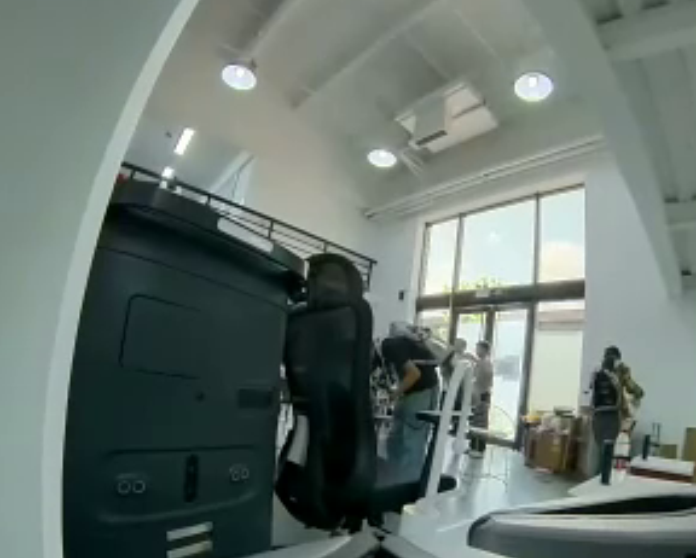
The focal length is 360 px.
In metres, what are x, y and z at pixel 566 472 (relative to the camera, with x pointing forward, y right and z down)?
(3.291, 2.486, 2.116)

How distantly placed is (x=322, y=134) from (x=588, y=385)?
19.658ft

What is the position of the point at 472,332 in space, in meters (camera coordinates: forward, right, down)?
(5.585, 1.993, 0.813)

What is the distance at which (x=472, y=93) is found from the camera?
478.4 cm

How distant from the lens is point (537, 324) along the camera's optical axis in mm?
4785

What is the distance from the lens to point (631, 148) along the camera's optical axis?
180.0 cm

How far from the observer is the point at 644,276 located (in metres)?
3.78

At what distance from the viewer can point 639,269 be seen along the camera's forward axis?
3.85 metres

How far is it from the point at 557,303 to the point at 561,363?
34.24 inches

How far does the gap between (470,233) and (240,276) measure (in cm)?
600.8

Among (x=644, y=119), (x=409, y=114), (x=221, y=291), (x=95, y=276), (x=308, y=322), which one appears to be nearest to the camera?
(x=95, y=276)

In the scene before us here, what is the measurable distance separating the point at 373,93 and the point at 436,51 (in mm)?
1240

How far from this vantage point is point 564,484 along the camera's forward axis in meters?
2.89

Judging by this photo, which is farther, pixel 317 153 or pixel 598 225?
pixel 317 153

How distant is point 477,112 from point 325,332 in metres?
5.17

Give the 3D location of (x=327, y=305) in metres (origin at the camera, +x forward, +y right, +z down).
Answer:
(1.074, -0.061, 0.076)

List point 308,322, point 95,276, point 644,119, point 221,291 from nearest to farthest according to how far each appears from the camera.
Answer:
point 95,276
point 221,291
point 308,322
point 644,119

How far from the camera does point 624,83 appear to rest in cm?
162.1

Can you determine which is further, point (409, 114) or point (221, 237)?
point (409, 114)

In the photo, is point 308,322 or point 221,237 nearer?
point 221,237

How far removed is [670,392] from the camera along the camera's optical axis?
3.18 m

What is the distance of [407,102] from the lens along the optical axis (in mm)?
5645

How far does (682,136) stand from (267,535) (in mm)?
3044
